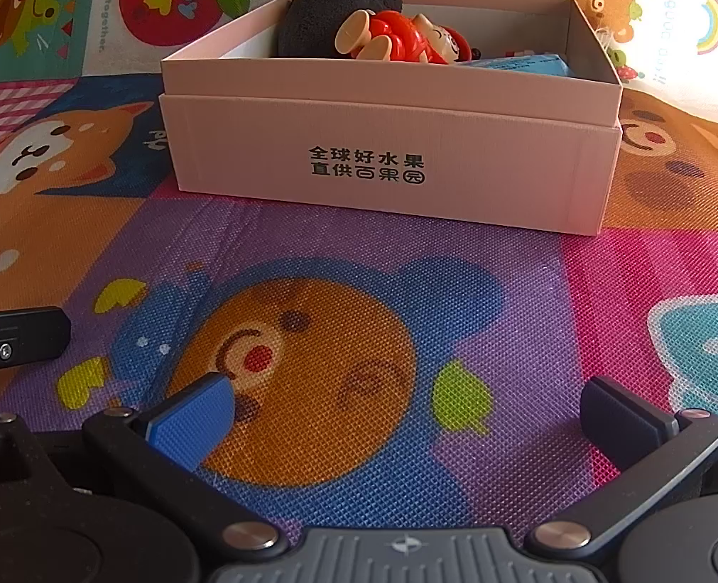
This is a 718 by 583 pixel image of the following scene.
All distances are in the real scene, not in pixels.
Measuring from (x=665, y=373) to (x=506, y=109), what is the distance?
4.44 inches

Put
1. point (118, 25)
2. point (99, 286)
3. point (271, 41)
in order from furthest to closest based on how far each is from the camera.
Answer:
point (118, 25), point (271, 41), point (99, 286)

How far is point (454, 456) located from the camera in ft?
0.467

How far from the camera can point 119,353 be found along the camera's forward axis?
6.95 inches

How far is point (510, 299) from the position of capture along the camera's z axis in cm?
18.7

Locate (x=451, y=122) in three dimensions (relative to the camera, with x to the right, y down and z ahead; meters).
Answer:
(0.035, -0.066, 0.196)

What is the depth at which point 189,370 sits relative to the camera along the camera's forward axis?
6.72 inches

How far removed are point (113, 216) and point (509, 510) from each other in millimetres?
221

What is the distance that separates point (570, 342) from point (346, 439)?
8.2cm

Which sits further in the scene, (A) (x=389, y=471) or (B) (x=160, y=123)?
(B) (x=160, y=123)

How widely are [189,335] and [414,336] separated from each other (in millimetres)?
79

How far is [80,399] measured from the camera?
161 mm

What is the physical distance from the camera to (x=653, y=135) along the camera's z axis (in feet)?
0.909

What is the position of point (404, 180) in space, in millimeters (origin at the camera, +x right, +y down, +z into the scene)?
(19, -47, 219)

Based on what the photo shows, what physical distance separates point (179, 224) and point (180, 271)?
3.6 cm

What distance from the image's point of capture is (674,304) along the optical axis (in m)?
0.175

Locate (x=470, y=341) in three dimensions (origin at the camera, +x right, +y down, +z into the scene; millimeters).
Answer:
(37, 17, 174)

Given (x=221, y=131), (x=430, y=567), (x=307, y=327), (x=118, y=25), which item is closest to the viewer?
(x=430, y=567)

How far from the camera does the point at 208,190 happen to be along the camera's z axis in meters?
0.250

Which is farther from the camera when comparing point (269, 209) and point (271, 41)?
point (271, 41)

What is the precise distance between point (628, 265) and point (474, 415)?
0.319ft

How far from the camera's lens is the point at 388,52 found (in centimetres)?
24.2
